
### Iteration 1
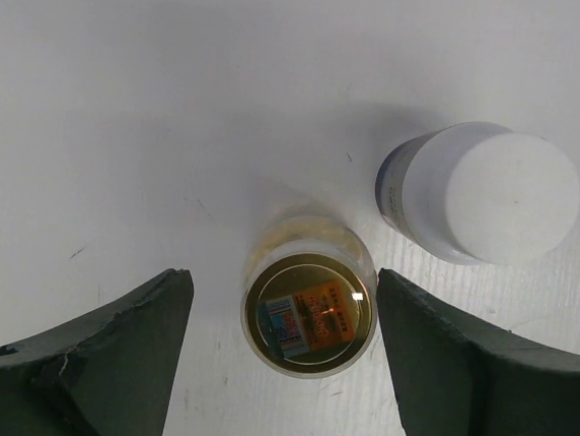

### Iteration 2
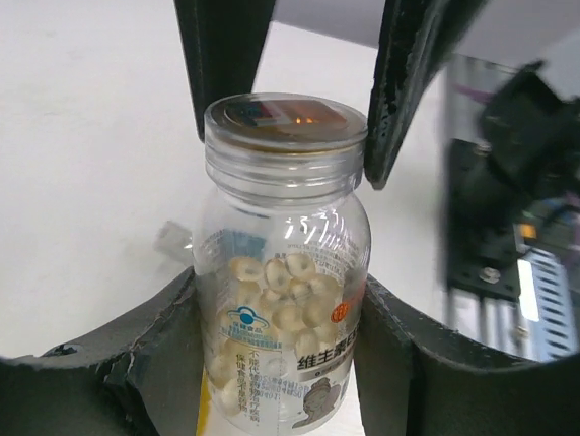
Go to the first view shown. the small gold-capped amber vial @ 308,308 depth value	4.4 inches
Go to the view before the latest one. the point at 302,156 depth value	7.9 inches
